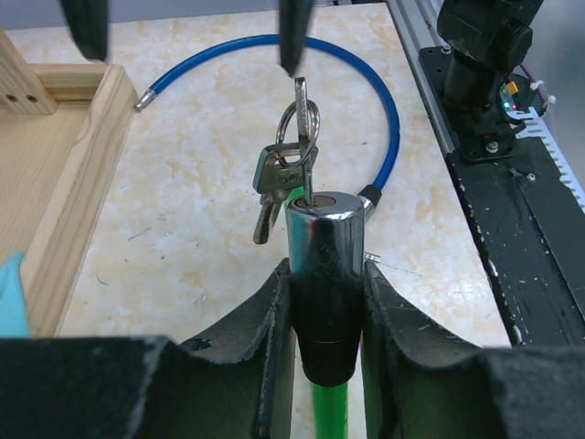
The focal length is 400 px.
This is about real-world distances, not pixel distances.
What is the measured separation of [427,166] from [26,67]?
45.4 centimetres

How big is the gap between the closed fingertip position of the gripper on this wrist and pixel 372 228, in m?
0.255

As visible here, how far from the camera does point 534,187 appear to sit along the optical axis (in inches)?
15.64

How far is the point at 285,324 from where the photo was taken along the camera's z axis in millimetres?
101

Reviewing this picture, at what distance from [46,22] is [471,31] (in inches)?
23.82

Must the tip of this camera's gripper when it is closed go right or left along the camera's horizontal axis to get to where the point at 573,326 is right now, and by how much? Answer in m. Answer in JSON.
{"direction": "right", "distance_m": 0.234}

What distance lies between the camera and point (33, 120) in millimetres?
499

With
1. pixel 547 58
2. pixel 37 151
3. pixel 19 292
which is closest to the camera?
pixel 19 292

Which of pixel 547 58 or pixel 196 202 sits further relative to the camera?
pixel 547 58

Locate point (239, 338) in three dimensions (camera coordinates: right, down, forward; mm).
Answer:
(-10, 23, 79)

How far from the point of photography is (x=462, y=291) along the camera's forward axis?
13.89 inches

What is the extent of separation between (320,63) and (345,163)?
17.4cm

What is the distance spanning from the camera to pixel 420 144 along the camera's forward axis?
17.61 inches

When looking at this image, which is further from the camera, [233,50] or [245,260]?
[233,50]

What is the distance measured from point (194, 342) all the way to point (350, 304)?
0.154ft

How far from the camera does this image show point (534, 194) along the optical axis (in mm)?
393

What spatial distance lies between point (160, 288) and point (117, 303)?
39 millimetres

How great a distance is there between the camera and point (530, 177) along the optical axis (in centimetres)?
40.1

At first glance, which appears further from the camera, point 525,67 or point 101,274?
point 525,67

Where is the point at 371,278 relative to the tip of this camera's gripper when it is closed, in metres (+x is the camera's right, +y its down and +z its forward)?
(0.011, -0.001, -0.027)

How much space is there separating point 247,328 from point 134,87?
0.520 meters

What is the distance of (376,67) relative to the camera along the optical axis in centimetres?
52.1

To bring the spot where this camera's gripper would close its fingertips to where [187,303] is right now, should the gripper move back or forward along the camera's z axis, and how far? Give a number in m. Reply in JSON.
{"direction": "forward", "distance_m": 0.219}

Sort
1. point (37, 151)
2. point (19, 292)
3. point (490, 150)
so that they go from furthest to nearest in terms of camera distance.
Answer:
point (37, 151), point (490, 150), point (19, 292)

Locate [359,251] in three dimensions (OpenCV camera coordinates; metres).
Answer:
(0.019, 0.009, 0.107)

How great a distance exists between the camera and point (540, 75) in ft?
1.614

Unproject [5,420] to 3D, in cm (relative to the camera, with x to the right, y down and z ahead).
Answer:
(-2.1, 1.5, 3.2)
